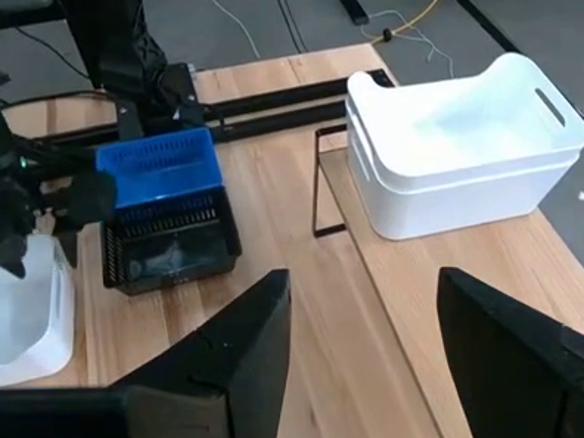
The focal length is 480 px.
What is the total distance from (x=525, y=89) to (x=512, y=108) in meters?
0.021

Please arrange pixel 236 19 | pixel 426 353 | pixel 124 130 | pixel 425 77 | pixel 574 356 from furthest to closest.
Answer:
pixel 236 19, pixel 425 77, pixel 124 130, pixel 426 353, pixel 574 356

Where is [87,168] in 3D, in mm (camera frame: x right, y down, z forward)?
(-302, -75, 734)

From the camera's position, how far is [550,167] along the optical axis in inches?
16.33

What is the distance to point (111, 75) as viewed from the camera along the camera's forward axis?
623mm

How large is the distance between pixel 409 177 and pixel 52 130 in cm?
62.6

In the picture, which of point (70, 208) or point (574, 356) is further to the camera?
point (70, 208)

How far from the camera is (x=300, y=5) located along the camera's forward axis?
8.693ft

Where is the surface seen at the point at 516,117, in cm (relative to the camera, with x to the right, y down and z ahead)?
(22.0, -9.9, 45.0)

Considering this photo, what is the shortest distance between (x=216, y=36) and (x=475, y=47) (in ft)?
4.384

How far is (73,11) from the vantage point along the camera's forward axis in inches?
35.99

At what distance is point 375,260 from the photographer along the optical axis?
0.453 meters

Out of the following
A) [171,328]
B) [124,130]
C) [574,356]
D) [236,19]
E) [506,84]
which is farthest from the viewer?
[236,19]

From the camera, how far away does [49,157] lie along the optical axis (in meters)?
0.701

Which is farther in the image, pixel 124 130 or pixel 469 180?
pixel 124 130

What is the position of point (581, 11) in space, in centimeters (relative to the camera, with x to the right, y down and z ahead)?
(169.2, -121.4, 263.4)

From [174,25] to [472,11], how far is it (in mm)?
1653

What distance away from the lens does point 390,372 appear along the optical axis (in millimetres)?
536

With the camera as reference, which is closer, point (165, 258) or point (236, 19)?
point (165, 258)

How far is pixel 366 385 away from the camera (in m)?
0.527

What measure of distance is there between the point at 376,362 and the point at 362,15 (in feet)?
7.796

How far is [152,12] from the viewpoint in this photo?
8.536 ft

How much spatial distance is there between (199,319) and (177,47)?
6.909 feet
